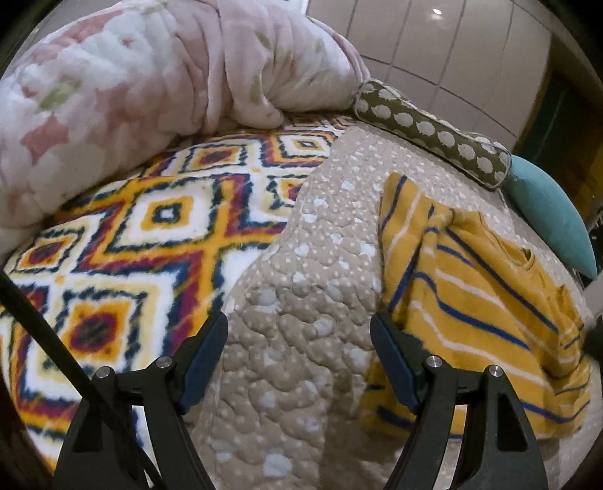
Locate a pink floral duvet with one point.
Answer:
[132, 75]

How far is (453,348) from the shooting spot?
118mm

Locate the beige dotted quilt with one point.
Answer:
(302, 301)

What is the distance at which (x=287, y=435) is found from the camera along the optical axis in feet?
0.303

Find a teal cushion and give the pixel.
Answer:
(550,215)

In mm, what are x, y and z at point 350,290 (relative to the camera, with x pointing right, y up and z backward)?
(37, -27, -164)

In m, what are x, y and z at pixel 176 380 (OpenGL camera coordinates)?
(-0.043, -0.044, -0.063)

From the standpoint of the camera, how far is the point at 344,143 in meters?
0.350

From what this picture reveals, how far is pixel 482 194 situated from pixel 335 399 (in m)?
0.515

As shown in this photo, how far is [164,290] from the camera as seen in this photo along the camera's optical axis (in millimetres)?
141

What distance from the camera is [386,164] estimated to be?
333 mm

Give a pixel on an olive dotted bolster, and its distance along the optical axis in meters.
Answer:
[433,131], 0.394 meters

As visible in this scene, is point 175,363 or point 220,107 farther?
point 220,107

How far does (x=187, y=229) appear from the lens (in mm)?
179

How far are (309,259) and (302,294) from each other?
0.103 feet

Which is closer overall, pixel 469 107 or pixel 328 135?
pixel 328 135

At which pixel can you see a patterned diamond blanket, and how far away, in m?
(132,264), 0.146 m

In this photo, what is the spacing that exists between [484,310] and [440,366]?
101mm

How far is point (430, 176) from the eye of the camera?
1.147 feet

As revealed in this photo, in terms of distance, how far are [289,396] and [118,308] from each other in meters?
0.127

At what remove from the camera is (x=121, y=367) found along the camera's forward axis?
0.319 ft

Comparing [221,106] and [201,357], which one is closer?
[201,357]
